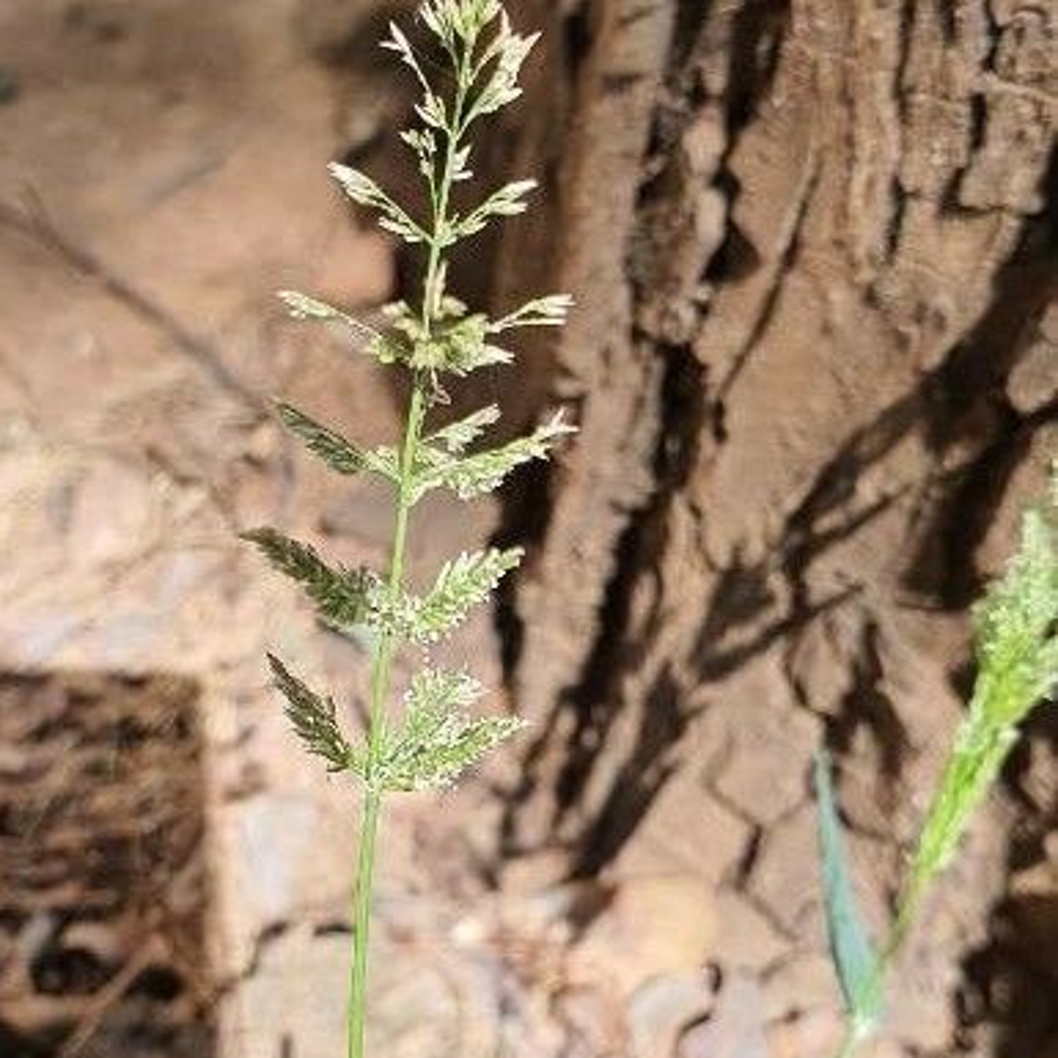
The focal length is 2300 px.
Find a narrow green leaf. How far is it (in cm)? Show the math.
Pixel: (842, 902)
Edge pixels: (817, 754), (861, 1020)
Size in the image = √((861 − 817)² + (1020 − 754)²) = 270 px
Real size ≈ 3.0 cm
Depth = focal length × real size / size in the image = 2300 × 3.0 / 270 = 25.6 cm
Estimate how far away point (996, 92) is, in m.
0.299
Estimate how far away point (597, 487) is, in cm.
38.2
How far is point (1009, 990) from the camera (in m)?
0.352
